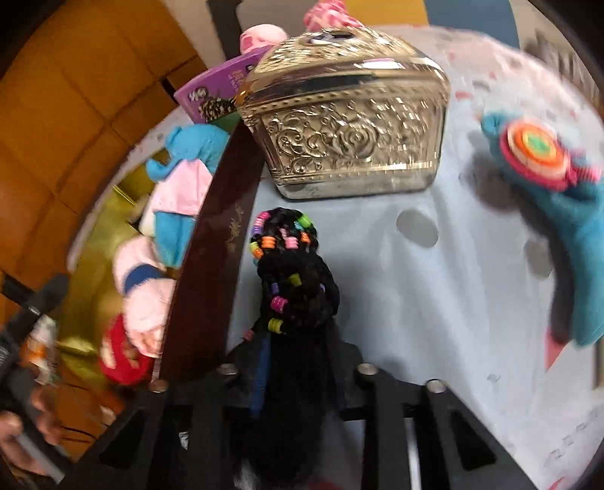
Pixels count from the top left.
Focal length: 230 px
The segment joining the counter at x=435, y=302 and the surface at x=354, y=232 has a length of 7.0 cm.
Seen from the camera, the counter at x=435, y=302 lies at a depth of 11.3 cm.
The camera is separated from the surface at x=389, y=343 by 11.2 cm.
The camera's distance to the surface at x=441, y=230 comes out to 13.1 cm.
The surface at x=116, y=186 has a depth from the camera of 28.3 cm.
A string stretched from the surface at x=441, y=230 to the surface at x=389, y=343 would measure 8.2 cm.
